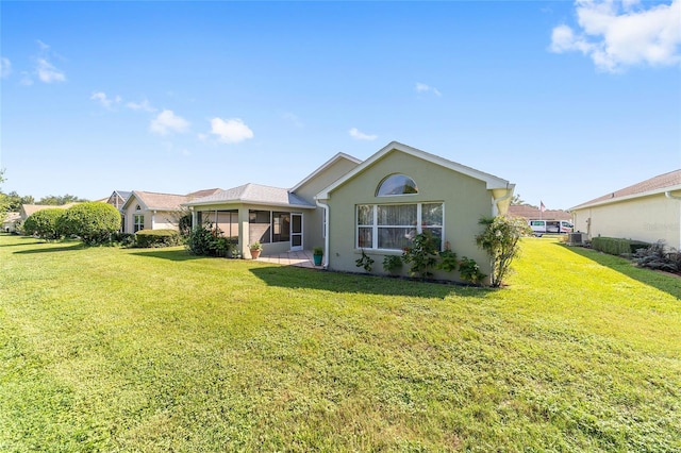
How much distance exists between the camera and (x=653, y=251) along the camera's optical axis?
11.9 m

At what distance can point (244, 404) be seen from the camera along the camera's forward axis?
134 inches

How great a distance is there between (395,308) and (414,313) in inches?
18.7

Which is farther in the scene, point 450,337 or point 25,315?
point 25,315

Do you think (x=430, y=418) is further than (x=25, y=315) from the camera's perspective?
No

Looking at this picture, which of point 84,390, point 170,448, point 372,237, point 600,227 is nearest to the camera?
point 170,448

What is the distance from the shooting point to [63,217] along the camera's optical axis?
66.2ft

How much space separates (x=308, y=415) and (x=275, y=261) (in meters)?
11.2

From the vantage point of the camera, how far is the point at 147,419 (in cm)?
321

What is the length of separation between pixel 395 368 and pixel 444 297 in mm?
3772

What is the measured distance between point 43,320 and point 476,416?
8.60 m

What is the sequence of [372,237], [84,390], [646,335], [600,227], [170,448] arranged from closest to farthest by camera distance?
[170,448] → [84,390] → [646,335] → [372,237] → [600,227]

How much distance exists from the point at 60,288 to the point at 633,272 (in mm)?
19819

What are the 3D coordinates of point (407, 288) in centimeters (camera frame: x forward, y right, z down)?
(825, 195, 182)

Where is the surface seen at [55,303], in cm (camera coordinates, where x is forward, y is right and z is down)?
(729, -736, 200)

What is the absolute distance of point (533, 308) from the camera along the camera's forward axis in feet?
21.2

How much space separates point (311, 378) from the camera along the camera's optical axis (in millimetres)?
3949

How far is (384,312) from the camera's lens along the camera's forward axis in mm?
6363

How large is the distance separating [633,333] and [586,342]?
47.5 inches

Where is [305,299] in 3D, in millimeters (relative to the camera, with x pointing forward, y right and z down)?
(7316, -898, 1892)

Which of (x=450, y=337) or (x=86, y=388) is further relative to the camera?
(x=450, y=337)

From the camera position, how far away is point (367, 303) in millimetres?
6973

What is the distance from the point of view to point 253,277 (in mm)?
10047
